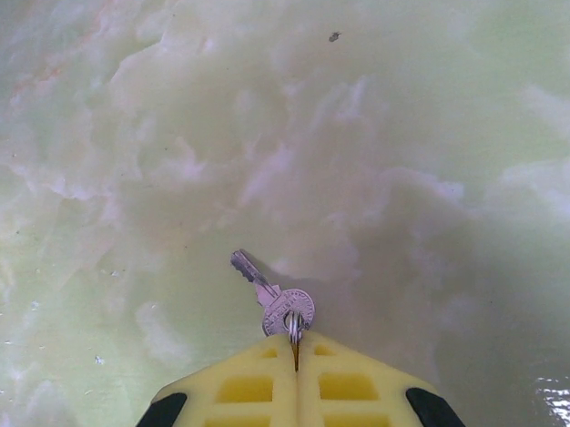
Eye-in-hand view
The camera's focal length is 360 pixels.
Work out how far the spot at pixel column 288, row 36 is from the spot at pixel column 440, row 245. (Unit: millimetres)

79

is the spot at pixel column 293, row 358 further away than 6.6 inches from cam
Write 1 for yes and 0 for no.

0

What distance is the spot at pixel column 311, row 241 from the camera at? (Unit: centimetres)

10.4

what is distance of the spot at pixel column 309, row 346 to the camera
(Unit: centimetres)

8.2

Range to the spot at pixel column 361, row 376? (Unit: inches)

2.8

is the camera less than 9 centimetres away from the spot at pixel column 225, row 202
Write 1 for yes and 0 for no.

0

